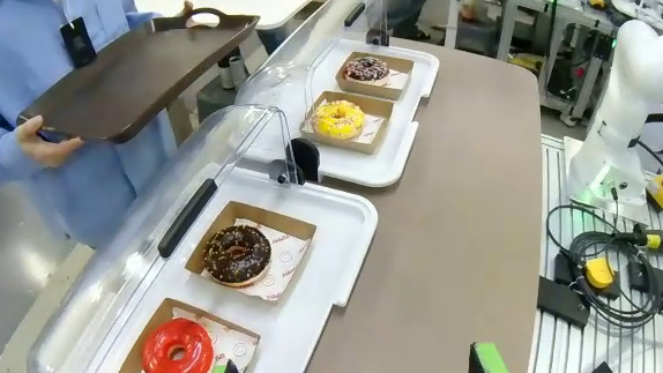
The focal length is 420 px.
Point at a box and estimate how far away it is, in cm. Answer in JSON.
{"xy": [379, 111], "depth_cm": 76.9}
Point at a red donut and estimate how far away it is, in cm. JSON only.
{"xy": [181, 337], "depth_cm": 47.8}
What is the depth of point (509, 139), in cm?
73.0
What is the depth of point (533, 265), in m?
0.562
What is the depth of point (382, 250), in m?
0.587
